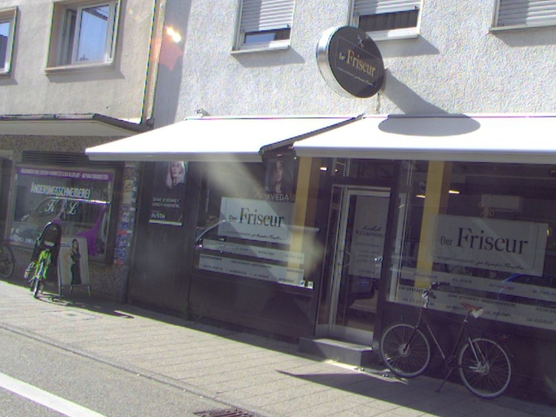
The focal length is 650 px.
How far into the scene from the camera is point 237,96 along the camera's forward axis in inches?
421

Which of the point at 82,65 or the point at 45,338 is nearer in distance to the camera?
the point at 45,338

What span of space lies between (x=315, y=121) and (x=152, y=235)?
154 inches

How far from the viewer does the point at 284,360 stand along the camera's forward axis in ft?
27.4

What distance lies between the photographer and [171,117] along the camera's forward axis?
38.4ft

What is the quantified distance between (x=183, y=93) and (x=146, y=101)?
0.84 meters

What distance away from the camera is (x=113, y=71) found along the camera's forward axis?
42.4 feet

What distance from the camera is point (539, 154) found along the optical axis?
5.72 meters

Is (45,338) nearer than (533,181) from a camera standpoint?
Yes

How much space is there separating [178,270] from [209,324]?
1.19 m

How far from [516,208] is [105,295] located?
25.5 ft

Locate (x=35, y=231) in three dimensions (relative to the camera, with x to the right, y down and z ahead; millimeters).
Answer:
(-4402, 455, 12868)

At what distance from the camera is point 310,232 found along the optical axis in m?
9.62

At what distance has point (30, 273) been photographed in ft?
41.7

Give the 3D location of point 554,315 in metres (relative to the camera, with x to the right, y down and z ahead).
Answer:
(3.09, 1.14, 6.88)

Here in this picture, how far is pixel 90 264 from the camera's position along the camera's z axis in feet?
41.7

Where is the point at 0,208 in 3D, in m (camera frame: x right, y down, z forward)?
(-6.94, 0.04, 17.92)

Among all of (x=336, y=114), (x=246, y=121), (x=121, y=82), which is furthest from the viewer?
(x=121, y=82)

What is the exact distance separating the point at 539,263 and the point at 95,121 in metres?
7.38

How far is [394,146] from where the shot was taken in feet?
22.2

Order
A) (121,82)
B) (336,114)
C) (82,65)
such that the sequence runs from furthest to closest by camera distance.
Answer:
1. (82,65)
2. (121,82)
3. (336,114)

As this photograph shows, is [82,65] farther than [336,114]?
Yes

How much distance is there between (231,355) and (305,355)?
993 millimetres
